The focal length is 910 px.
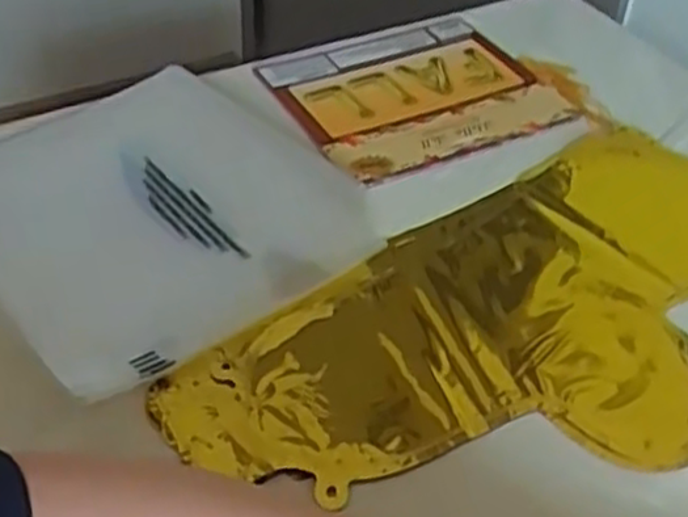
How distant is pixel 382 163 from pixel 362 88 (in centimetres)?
10.7

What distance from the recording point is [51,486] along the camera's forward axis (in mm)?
347

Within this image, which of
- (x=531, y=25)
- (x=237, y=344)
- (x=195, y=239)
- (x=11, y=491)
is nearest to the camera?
(x=11, y=491)

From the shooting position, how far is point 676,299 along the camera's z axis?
0.540 metres

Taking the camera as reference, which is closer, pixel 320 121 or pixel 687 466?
pixel 687 466

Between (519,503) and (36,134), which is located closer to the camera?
(519,503)

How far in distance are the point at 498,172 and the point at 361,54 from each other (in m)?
0.178

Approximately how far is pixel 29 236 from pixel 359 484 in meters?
0.272

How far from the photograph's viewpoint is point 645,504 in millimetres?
433

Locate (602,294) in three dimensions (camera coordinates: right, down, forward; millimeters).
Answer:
(152, 21, 536)

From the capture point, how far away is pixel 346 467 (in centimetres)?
43.7

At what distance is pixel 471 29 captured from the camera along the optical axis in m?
0.793

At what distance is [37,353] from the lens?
0.466 m

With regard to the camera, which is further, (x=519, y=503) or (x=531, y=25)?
(x=531, y=25)

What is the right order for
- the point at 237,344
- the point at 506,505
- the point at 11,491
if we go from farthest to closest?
1. the point at 237,344
2. the point at 506,505
3. the point at 11,491

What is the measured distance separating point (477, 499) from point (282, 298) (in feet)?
0.524

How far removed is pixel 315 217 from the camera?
563 millimetres

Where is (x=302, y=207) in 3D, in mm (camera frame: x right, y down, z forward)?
(-26, -32, 573)

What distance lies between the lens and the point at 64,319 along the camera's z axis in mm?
498

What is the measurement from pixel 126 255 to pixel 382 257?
0.500 ft

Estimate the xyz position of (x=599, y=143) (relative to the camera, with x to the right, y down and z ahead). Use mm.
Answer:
(183, -82, 654)

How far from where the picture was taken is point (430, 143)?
0.656 meters

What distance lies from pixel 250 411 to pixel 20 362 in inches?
4.92
